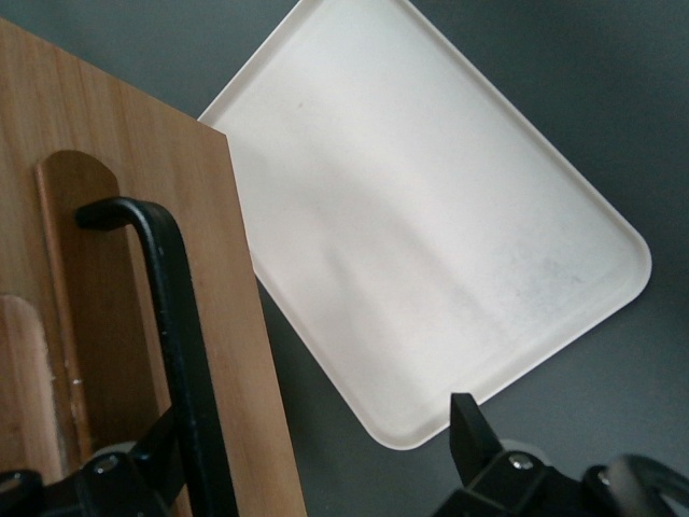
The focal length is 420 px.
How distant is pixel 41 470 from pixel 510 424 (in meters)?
0.327

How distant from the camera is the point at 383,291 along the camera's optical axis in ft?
1.239

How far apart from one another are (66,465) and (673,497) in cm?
15.0

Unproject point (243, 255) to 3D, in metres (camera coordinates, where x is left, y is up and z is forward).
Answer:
(0.058, 0.002, 0.228)

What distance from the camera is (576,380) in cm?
32.7

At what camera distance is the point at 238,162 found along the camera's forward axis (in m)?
0.428

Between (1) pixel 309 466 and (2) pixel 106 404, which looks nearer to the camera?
(2) pixel 106 404

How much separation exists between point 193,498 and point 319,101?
0.360m

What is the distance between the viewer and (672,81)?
303 millimetres

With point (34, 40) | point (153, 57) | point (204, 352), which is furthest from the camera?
point (153, 57)

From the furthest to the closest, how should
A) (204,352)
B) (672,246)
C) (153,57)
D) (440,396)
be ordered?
(153,57)
(440,396)
(672,246)
(204,352)

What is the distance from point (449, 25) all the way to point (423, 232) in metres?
0.180

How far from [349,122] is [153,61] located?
25.2cm

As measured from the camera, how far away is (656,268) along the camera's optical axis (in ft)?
1.009

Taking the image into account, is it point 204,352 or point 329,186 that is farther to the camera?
point 329,186

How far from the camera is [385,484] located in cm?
38.0

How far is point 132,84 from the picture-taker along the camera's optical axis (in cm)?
47.5

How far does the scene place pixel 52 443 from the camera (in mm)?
116

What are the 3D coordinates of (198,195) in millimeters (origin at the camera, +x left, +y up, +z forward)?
(75, 32, 207)

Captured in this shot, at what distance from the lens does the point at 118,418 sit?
13.2 cm

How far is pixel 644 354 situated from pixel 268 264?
12.95 inches

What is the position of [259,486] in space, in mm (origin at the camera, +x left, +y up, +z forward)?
(40, -102, 186)

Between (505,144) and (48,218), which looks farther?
(505,144)
